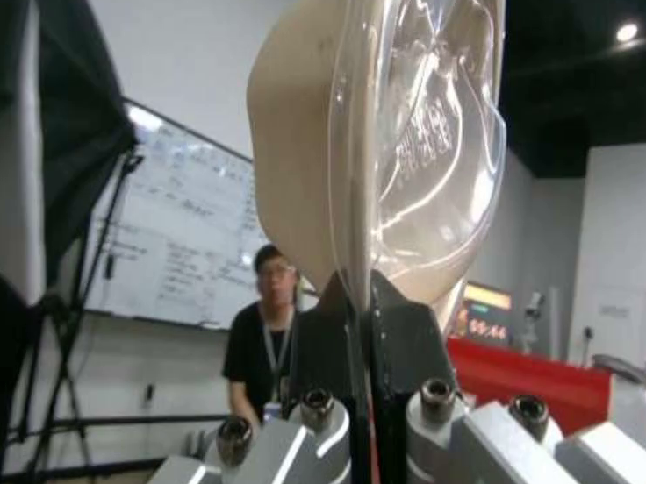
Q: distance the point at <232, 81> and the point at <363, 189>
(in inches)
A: The vector from the point at <232, 81> to the point at <363, 189> has a length of 120.0 in.
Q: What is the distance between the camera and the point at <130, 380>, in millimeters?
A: The point at <130, 380> is at a depth of 2657 mm.
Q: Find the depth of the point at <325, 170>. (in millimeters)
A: Relative to the camera, the point at <325, 170> sits at a depth of 146 mm.
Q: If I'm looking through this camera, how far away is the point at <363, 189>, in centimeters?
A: From the viewpoint of this photo, the point at <363, 189> is 13.2 cm away.
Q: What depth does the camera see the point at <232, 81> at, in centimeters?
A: The distance between the lens and the point at <232, 81> is 299.6 cm.
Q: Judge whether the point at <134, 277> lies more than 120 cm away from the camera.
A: Yes.
